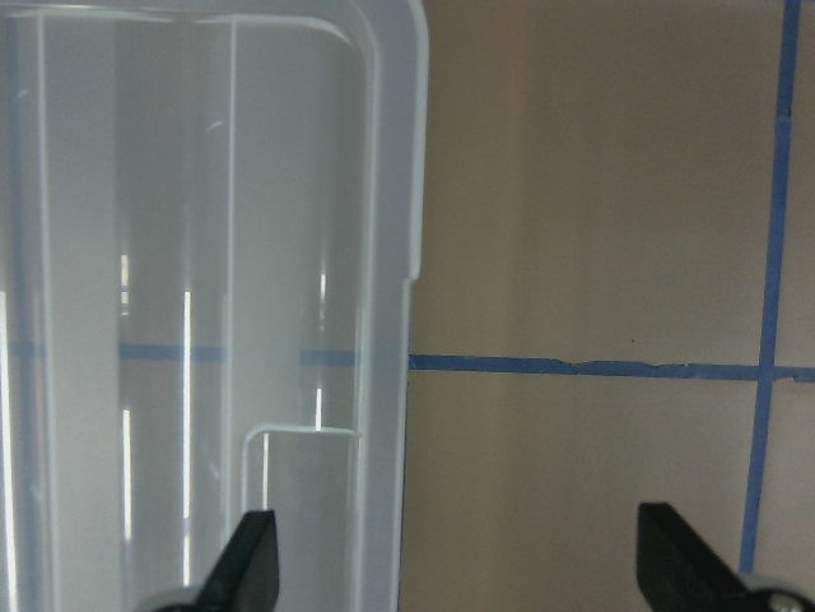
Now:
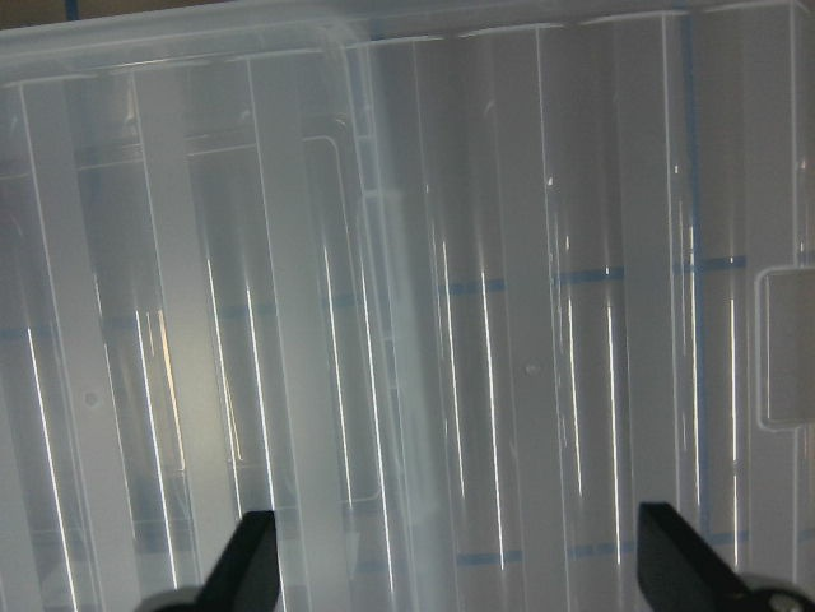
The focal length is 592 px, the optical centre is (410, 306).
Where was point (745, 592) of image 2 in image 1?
on the gripper
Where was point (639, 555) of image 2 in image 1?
on the gripper
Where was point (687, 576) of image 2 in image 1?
on the gripper
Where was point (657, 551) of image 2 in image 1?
on the gripper
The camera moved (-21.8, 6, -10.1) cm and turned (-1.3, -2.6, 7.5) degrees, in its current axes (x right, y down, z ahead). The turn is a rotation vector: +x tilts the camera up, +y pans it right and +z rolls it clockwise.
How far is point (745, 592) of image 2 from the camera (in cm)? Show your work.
Same point in image 1: it moves with the camera, so can't triangulate
Estimated depth ≈ 10.9 cm
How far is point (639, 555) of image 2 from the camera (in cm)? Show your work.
Same point in image 1: it moves with the camera, so can't triangulate
Estimated depth ≈ 14.6 cm
